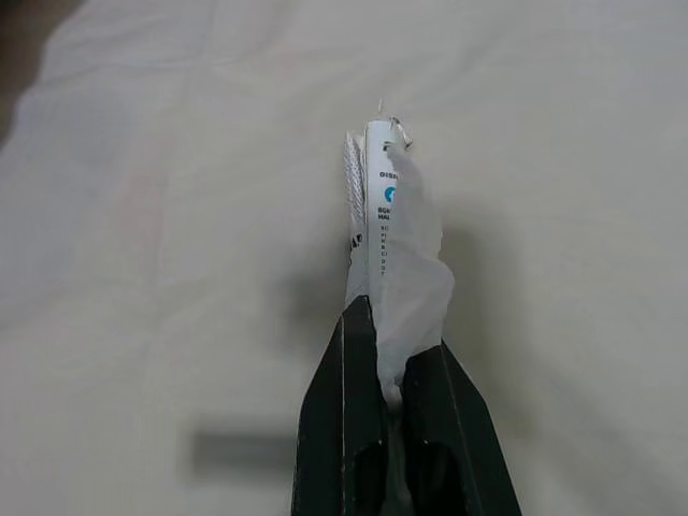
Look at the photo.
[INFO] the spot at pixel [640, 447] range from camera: 3 inches
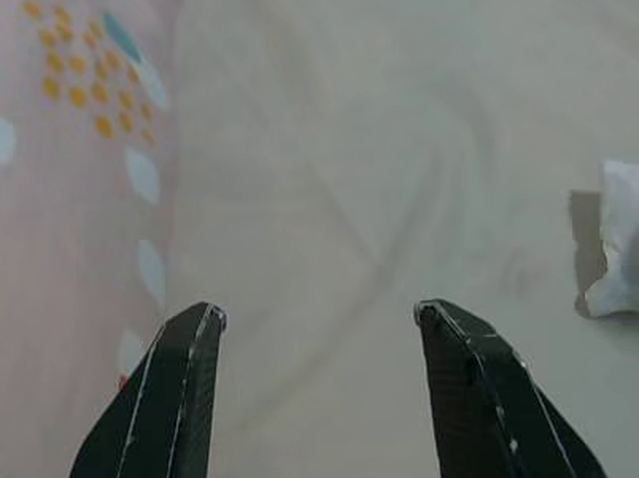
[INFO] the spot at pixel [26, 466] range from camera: 5 inches
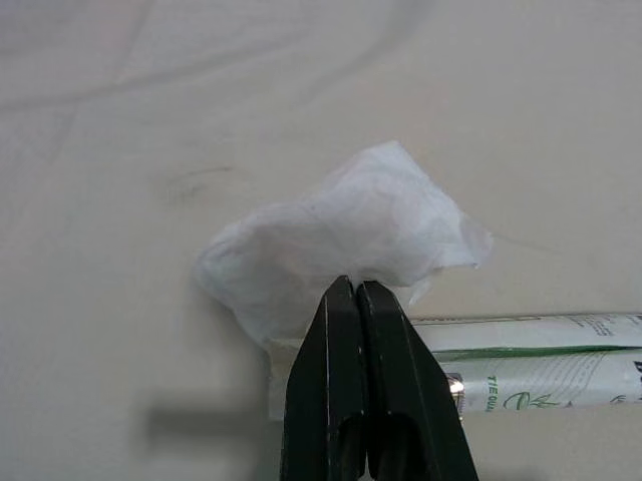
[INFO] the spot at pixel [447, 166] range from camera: 6 inches
